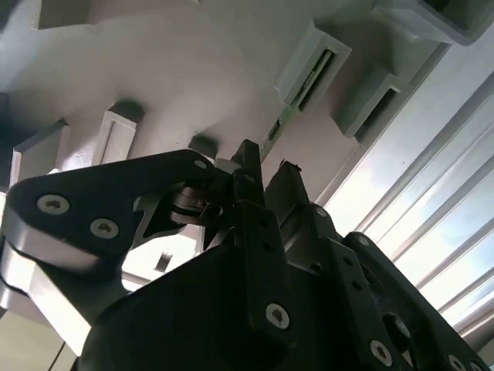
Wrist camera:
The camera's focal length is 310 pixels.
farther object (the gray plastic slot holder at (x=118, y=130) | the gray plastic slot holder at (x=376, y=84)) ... the gray plastic slot holder at (x=118, y=130)
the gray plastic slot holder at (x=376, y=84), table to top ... 2.7 cm
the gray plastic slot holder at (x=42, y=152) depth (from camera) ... 16.7 cm
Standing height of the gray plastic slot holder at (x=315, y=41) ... 2.7 cm
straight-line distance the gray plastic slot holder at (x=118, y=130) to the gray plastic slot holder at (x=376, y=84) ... 13.7 cm
